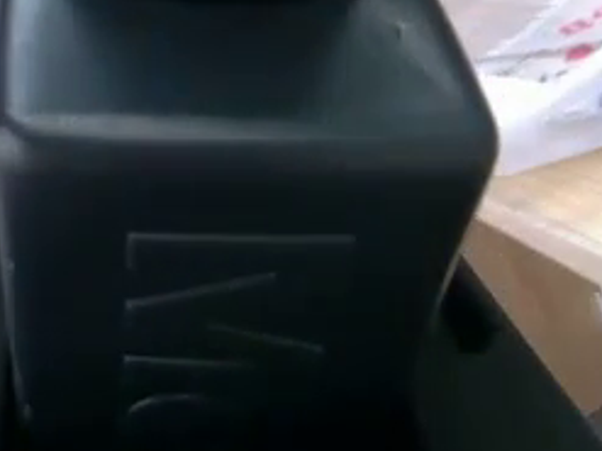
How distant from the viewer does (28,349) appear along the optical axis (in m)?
0.067

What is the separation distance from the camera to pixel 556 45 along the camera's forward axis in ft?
1.457

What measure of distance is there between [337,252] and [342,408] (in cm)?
2.0

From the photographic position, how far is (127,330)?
66 mm

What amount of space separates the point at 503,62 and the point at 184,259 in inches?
16.61

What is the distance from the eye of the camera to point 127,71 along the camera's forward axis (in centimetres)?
5.8

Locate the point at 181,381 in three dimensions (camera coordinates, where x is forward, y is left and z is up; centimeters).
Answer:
(7.1, 1.1, -1.4)

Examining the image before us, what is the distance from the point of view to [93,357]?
6.8 cm

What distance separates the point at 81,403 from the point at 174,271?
0.061ft

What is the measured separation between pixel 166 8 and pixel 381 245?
0.025 metres

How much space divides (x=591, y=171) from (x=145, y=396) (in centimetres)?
31.1

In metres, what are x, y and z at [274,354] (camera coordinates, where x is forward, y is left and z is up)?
(0.071, 0.003, -0.011)

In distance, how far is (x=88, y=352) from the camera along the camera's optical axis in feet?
0.220

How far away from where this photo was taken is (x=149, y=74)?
5.8 cm

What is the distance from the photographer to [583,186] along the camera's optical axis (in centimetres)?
34.8

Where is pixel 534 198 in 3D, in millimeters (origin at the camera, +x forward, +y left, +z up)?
(353, -92, 12)

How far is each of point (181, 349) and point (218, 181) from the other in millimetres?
18

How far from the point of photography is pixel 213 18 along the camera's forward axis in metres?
0.063
